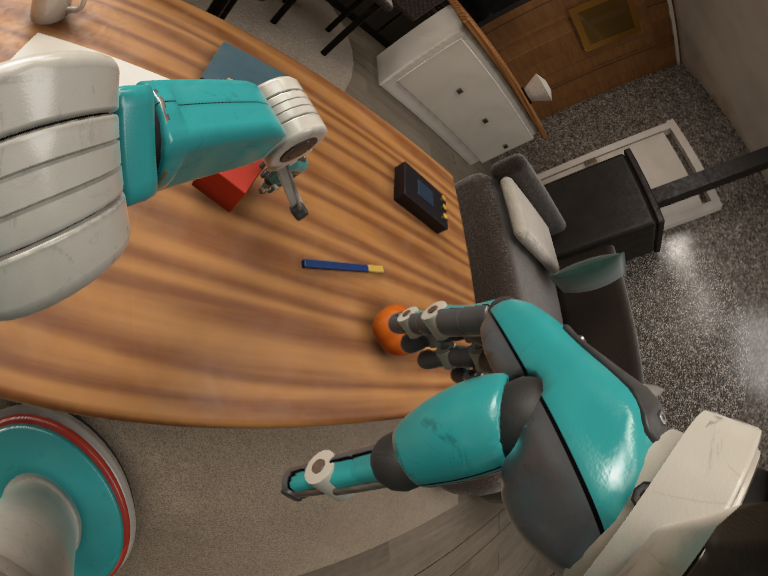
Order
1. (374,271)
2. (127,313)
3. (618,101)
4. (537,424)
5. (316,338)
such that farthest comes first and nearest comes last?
1. (618,101)
2. (374,271)
3. (316,338)
4. (127,313)
5. (537,424)

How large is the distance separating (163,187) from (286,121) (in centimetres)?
10.7

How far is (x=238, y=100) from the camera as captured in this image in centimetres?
16.0

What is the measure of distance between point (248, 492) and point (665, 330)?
3.230 metres

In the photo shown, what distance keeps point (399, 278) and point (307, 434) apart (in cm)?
57.7

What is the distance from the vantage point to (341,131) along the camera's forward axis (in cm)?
63.1

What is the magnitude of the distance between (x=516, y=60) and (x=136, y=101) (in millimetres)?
3754

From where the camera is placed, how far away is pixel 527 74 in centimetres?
277.0

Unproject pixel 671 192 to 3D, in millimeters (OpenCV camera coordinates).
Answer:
(2410, -801, 1848)

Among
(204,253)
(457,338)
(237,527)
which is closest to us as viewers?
(457,338)

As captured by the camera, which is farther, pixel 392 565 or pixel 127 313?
pixel 392 565

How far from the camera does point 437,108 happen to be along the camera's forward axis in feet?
6.743

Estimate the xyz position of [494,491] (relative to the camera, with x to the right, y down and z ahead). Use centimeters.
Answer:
(42.4, 78.2, 101.4)

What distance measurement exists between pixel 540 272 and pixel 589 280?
39.5cm

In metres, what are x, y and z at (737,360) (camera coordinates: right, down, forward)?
(3.066, 0.629, 1.508)

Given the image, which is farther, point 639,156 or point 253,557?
point 639,156

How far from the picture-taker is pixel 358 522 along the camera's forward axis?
2.909ft

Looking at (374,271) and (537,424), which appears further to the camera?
(374,271)

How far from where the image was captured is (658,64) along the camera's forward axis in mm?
2160

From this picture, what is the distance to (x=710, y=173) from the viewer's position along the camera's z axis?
157.1 cm

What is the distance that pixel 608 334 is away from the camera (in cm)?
195.0

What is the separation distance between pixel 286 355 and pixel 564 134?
407.2 cm

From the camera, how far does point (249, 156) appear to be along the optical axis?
0.644ft
